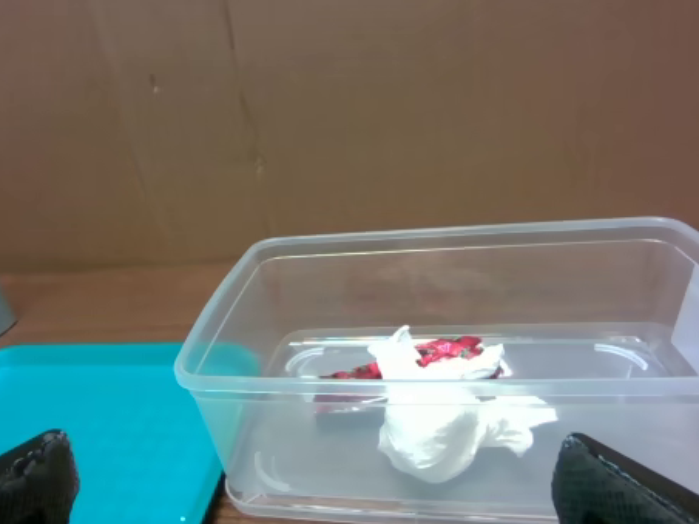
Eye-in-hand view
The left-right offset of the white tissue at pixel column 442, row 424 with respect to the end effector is 2.8 in to the right.
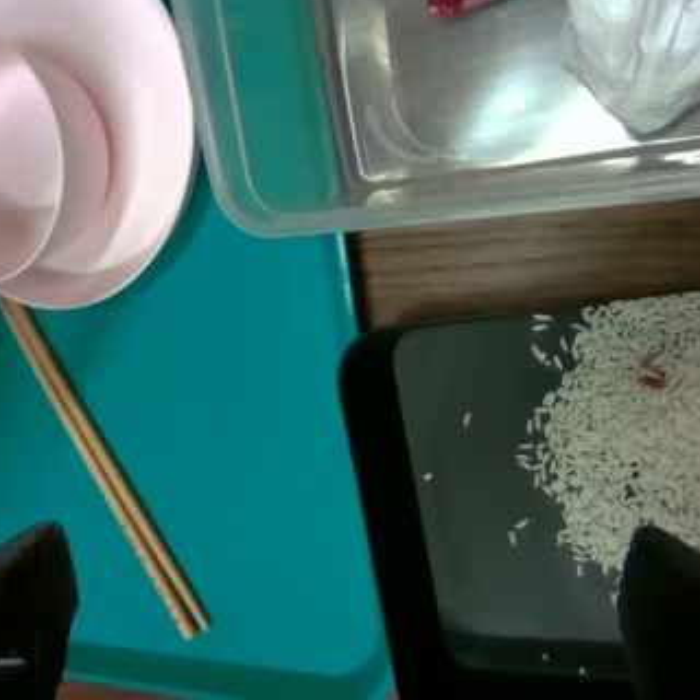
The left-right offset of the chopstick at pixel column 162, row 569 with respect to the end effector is 4.0 in to the left.
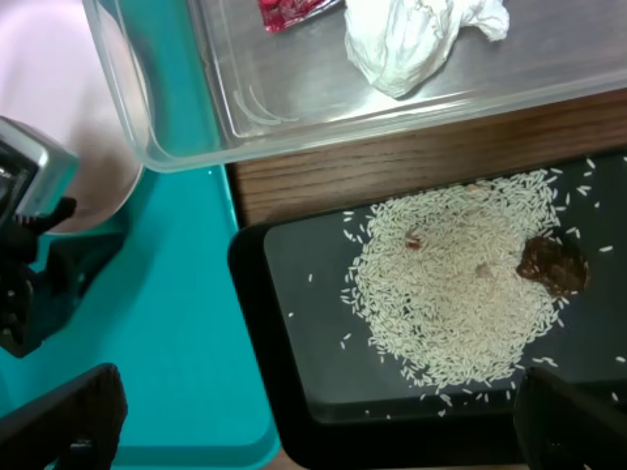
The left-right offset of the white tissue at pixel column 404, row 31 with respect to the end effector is 1.7 in to the right.
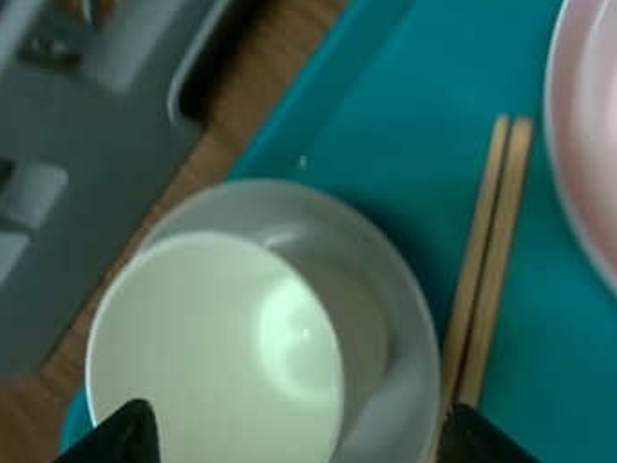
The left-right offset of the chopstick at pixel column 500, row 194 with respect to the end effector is 2.8 in to the right.
